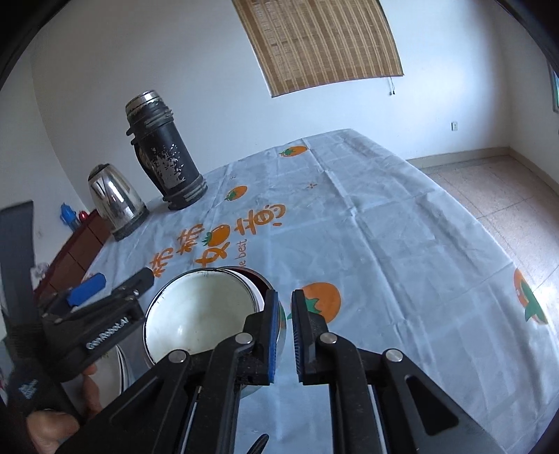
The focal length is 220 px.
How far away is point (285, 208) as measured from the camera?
358 mm

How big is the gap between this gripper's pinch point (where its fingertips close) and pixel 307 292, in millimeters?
101

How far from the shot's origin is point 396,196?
0.293 meters

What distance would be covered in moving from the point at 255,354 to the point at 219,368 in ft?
0.055

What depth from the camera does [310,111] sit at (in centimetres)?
149.7

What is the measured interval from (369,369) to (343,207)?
0.272 meters

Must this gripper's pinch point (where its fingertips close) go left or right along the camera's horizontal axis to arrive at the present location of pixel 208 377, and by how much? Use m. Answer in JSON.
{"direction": "left", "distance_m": 0.026}

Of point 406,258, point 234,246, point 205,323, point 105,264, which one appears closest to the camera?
point 205,323

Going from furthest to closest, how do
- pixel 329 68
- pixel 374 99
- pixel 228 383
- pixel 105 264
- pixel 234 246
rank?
pixel 374 99
pixel 329 68
pixel 105 264
pixel 234 246
pixel 228 383

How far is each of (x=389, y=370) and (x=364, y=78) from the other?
1.952 m

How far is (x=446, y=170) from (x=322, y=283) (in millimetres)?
2294

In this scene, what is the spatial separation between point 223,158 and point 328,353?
188.0 cm

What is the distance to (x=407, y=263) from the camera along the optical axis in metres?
0.207

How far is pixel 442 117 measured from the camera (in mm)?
1406

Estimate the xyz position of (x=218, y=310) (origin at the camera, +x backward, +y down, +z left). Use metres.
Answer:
(-0.170, 0.060, 0.053)

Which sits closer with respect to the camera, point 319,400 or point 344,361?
point 344,361

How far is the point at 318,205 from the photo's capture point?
33.9 cm

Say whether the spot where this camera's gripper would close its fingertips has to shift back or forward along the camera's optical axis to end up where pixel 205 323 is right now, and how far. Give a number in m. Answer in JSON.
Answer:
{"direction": "forward", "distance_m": 0.037}

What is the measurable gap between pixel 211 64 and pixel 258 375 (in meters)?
1.876

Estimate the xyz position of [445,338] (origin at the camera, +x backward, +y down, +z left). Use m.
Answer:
(-0.133, 0.086, -0.144)

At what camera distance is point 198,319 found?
0.169m

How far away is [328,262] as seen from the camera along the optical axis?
24.6cm

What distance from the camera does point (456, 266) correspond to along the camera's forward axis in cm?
17.6

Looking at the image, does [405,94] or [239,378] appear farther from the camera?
[405,94]

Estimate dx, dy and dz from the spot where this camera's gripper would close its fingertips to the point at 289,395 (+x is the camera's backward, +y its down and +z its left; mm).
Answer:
(-18, 95, -6)

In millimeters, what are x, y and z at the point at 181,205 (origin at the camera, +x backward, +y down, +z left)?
(-517, -93, 263)

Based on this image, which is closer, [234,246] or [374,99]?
[234,246]
